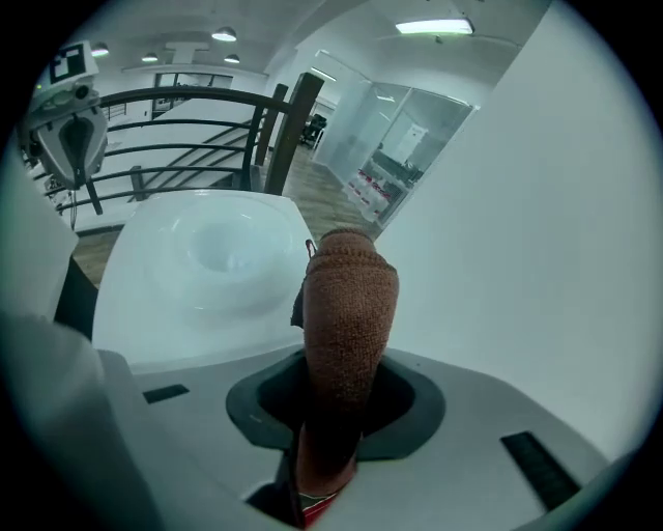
Q1. How much is the distance from the spot at pixel (x=441, y=272) to the spot at pixel (x=420, y=299)? I need it in cm. Just the number.
A1. 6.5

Q2. Is it the spot at pixel (x=441, y=272) or the spot at pixel (x=412, y=299) that's closer to the camera?
A2. spot at pixel (x=441, y=272)

Q3. Range to the spot at pixel (x=407, y=252)? I need it in cm. Just the number.
A3. 28.4

Q4. I need the actual distance from the spot at pixel (x=353, y=325) to the spot at pixel (x=332, y=337), not the on-screen one. I need it in cm. Just the number.
A4. 1.2

Q5. What's the range from the camera to the spot at pixel (x=353, y=325)? I need it in cm. Just the number.
A5. 7.2

Q6. Determine whether the spot at pixel (x=420, y=299) is positioned farther from the camera than the spot at pixel (x=332, y=337). Return a boolean.
A6. True

Q7. What distance separates the spot at pixel (x=412, y=299) from the spot at pixel (x=334, y=376)? I need it in cm. Just the number.
A7. 26.0

